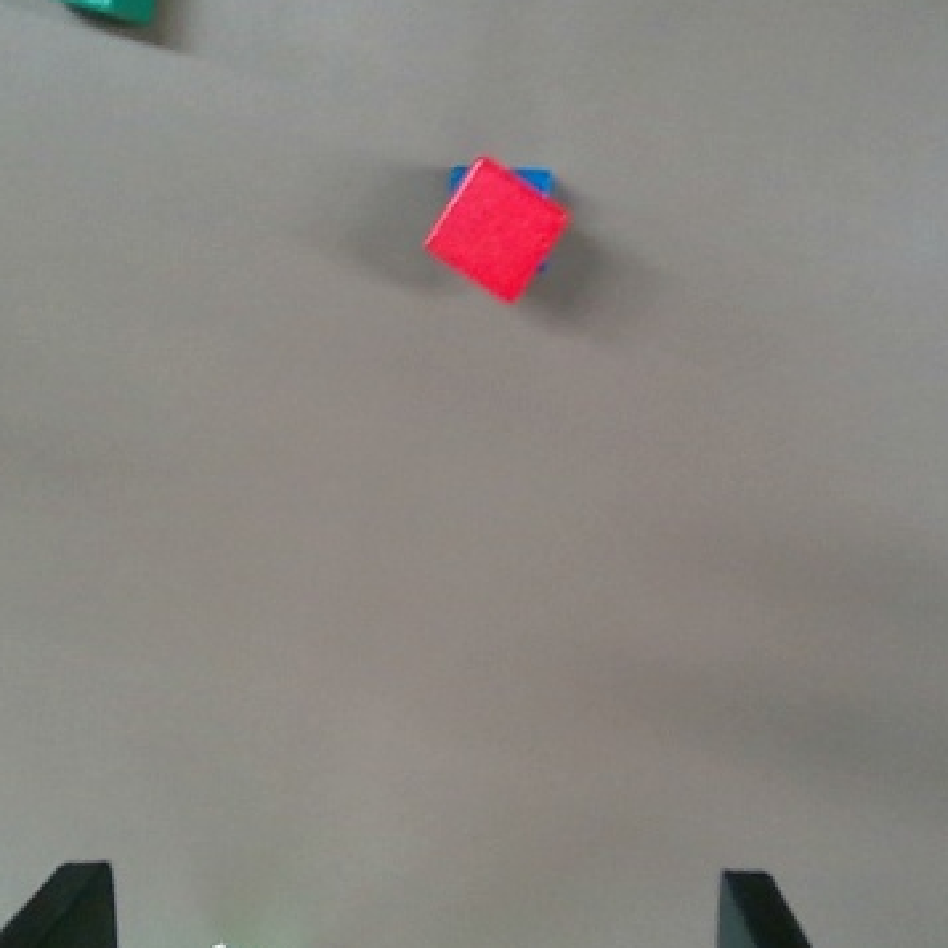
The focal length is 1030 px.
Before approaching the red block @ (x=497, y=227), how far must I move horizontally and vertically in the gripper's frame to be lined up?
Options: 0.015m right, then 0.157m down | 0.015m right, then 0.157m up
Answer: 0.015m right, then 0.157m up
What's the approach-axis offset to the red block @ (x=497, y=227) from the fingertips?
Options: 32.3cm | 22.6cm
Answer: 32.3cm
